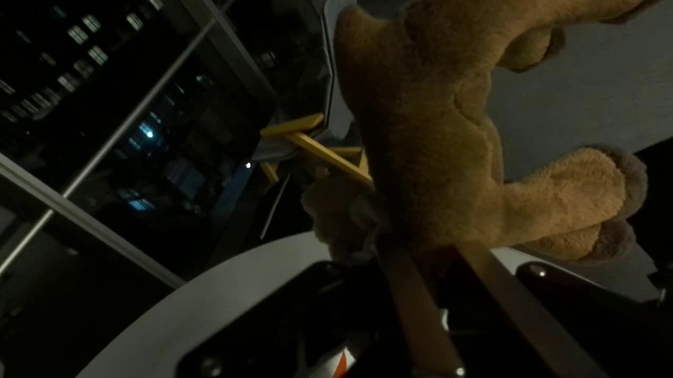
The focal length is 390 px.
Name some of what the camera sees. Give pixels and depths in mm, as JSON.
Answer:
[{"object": "brown plush animal", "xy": [431, 136], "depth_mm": 118}]

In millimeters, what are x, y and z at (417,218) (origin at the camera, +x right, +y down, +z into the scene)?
(25, 9, 122)

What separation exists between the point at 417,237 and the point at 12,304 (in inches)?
87.82

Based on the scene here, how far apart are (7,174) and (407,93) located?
5.834ft

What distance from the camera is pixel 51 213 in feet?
5.08

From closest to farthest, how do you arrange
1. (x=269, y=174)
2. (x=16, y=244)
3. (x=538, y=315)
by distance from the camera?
(x=538, y=315) → (x=16, y=244) → (x=269, y=174)

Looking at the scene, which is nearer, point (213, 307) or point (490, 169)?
point (490, 169)

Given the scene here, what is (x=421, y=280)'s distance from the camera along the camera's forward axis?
0.10 meters

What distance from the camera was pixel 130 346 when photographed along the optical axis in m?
0.57

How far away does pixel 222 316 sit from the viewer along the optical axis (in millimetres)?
526

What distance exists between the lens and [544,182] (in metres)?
0.13

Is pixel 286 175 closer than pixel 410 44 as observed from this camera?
No

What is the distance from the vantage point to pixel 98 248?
68.02 inches

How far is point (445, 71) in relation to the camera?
0.11 meters

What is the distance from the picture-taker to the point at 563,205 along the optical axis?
126mm

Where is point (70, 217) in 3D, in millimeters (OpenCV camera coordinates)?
(-1090, 107, 1572)

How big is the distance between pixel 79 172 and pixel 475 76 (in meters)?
2.06

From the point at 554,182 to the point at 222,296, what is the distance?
51.2 centimetres
